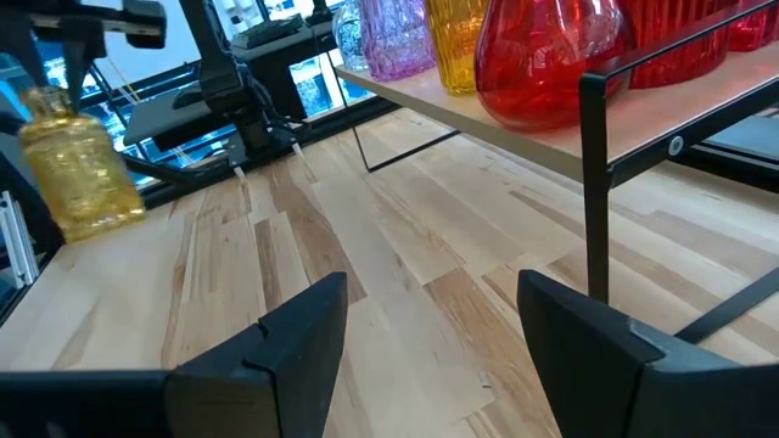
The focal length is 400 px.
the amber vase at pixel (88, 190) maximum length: 12.5 centimetres
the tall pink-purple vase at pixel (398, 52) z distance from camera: 33.0 centimetres
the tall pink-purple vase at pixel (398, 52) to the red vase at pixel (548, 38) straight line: 19.1 centimetres
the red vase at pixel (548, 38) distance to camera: 16.1 centimetres
